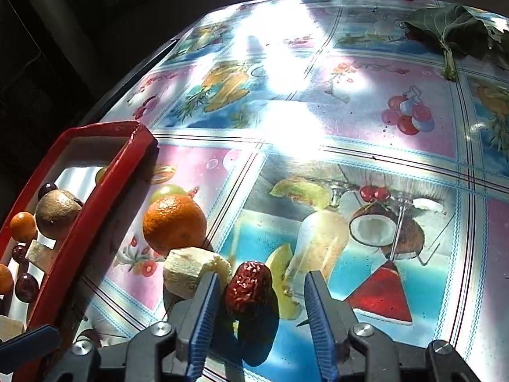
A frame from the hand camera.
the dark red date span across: 0.8 inches
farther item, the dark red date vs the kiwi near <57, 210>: the kiwi
